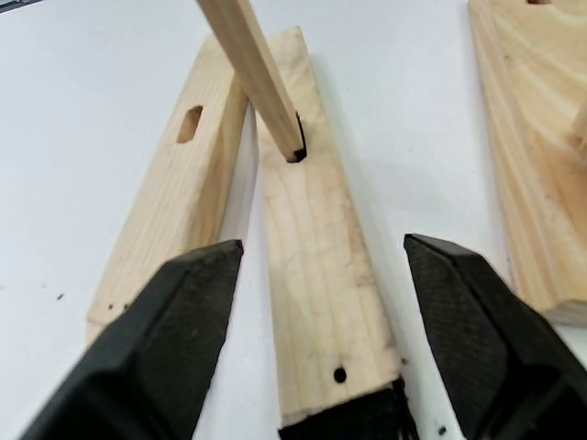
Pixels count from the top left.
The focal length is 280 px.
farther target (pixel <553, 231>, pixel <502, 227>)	pixel <502, 227>
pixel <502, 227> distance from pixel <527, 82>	8.8cm
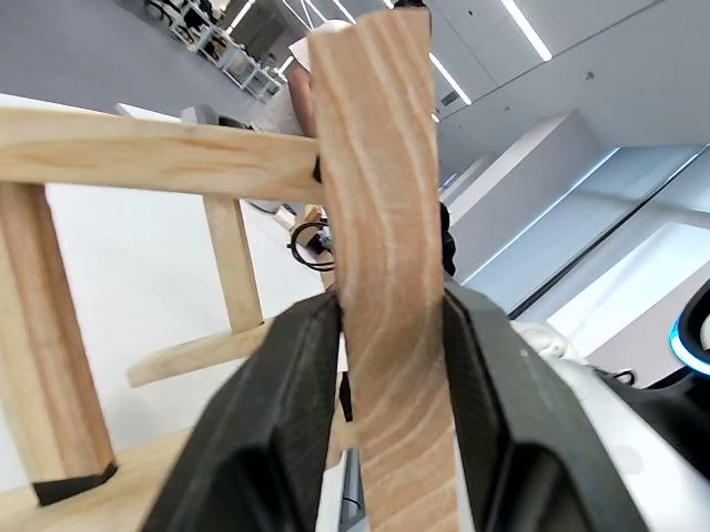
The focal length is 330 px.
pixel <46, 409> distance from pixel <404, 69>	16.5cm
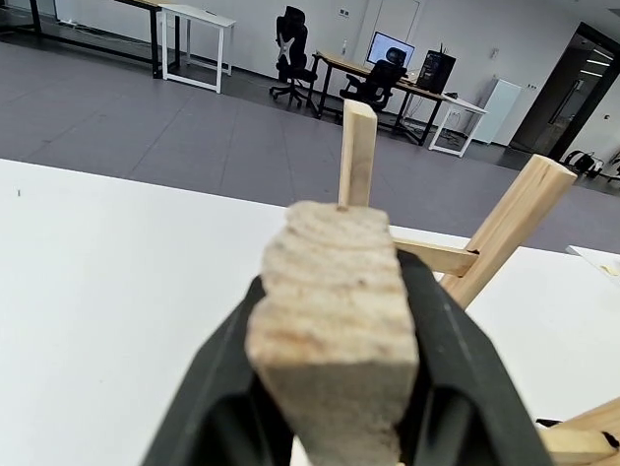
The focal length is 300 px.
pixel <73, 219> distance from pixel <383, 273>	43.2cm
